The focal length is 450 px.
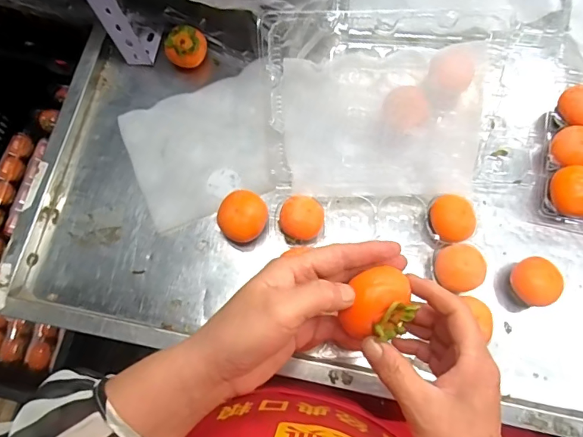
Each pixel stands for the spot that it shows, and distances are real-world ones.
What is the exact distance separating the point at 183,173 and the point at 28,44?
0.791m

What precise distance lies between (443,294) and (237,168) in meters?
0.286

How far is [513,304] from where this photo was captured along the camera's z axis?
0.470 m

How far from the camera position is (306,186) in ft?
1.548

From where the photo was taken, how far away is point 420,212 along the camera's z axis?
49.8 cm

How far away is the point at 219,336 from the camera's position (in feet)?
0.900

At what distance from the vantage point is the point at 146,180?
509mm

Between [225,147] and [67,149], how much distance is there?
0.180 m

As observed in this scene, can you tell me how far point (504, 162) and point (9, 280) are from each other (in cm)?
55.5

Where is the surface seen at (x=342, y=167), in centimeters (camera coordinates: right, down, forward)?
(5.6, -5.6, 48.9)

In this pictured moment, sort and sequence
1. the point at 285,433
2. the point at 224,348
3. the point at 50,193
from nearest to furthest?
1. the point at 224,348
2. the point at 285,433
3. the point at 50,193

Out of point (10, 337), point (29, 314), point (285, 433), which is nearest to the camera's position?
point (285, 433)

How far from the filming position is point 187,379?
27.4 cm

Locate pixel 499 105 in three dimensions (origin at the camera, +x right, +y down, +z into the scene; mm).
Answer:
(249, -136, 530)

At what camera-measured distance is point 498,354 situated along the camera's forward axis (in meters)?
0.448

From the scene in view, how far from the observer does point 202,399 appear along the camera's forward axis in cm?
28.4

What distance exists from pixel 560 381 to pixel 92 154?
0.560 metres

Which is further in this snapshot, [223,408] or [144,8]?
[144,8]

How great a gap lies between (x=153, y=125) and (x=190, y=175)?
78mm

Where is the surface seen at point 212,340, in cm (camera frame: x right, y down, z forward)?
(-4.8, 7.5, 27.5)

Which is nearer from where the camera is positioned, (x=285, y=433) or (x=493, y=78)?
(x=285, y=433)

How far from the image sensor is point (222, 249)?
48.8 cm

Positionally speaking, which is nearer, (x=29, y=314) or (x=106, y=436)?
(x=106, y=436)
